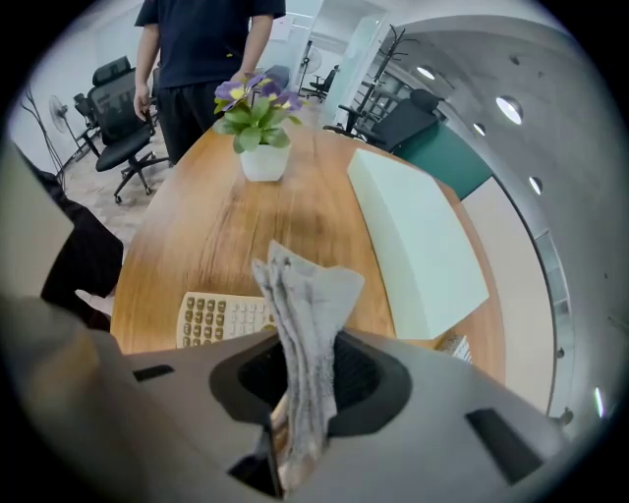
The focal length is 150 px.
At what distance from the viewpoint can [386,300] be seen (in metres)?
0.204

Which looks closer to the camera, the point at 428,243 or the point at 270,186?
the point at 428,243

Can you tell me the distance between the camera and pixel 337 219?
0.801 feet

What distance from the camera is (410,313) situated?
0.548 ft

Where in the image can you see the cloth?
(307,306)

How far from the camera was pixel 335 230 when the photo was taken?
0.233 meters

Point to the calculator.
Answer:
(221, 319)

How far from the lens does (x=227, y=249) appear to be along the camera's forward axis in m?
0.173

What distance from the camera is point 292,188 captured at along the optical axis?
24.8 centimetres

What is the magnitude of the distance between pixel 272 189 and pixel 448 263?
316 millimetres

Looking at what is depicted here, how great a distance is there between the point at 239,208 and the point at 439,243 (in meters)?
0.326

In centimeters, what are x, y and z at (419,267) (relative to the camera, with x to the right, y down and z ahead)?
(13.7, 2.4, 17.3)

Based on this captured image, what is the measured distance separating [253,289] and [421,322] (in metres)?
0.209

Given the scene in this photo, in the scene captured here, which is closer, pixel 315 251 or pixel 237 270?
pixel 237 270

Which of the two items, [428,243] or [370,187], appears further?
[370,187]

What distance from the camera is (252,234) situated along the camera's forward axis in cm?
19.1

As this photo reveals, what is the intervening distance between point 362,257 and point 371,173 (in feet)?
0.503

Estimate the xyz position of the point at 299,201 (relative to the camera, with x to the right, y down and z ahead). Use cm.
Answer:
(-2.7, -7.9, 23.8)

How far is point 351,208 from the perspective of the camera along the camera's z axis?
0.266 m
